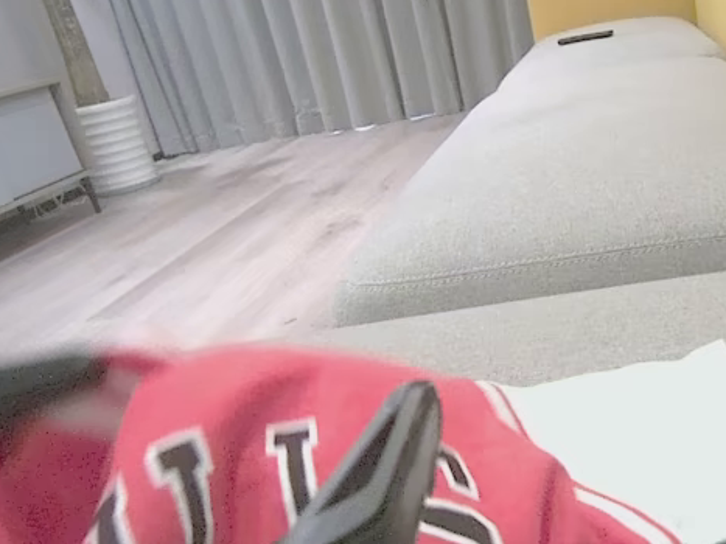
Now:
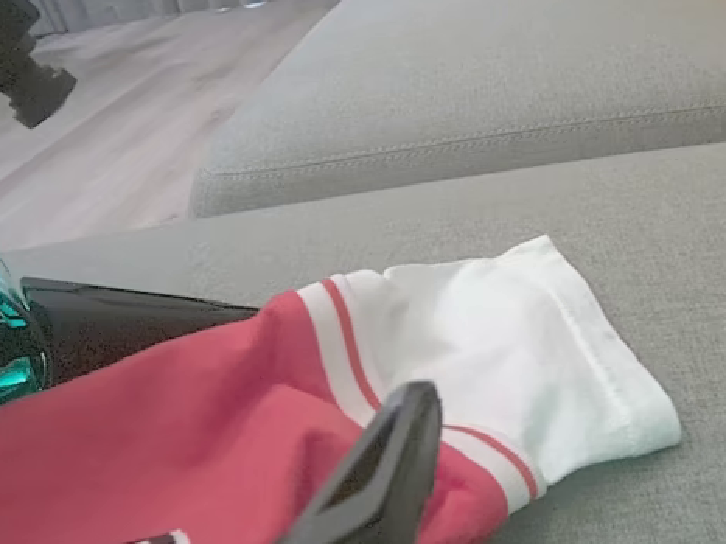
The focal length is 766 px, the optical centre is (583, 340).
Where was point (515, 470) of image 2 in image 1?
[666, 538]
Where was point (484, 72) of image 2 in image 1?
[594, 196]
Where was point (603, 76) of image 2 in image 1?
[704, 199]
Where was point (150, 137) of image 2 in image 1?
[271, 247]
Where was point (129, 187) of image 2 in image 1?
[252, 292]
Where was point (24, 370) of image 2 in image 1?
hidden
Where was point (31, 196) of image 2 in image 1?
[165, 299]
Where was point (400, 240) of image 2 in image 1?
[542, 346]
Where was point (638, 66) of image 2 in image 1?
out of view
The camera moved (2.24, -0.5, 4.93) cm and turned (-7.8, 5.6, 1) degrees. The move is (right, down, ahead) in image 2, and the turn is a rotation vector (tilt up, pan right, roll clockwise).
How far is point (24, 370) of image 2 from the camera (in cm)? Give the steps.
Match in image 1: hidden, so can't triangulate
Depth ~ 20.6 cm
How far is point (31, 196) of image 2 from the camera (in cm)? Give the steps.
Match in image 1: (165, 299)
Lens distortion: too large to triangulate
Depth ~ 165.5 cm
